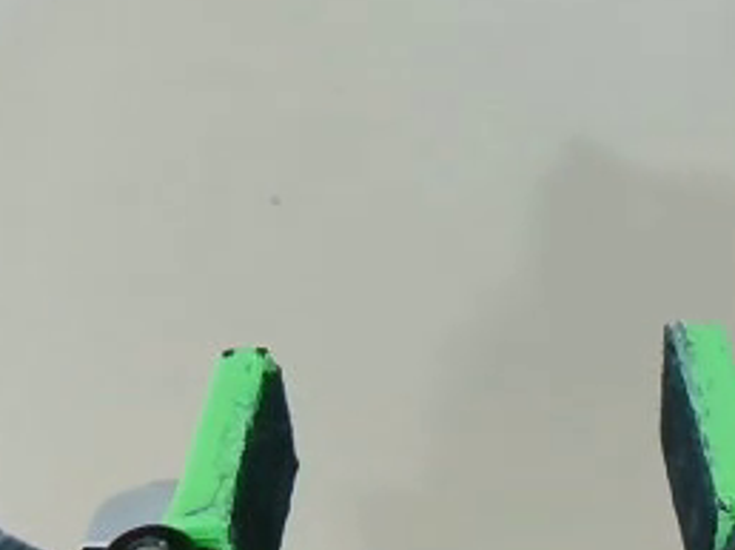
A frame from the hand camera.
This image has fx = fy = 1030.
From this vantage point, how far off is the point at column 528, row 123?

0.305 m.

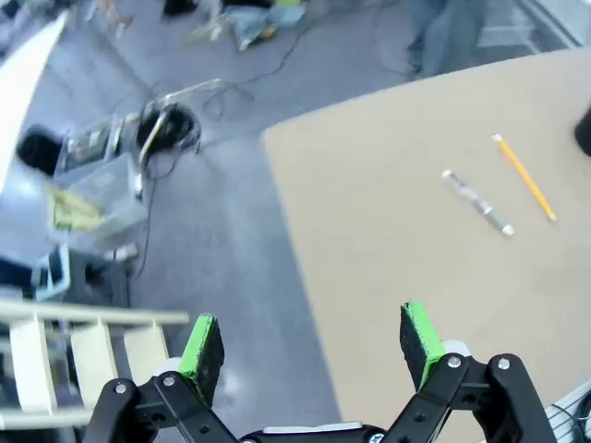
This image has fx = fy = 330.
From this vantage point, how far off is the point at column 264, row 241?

1.496 m.

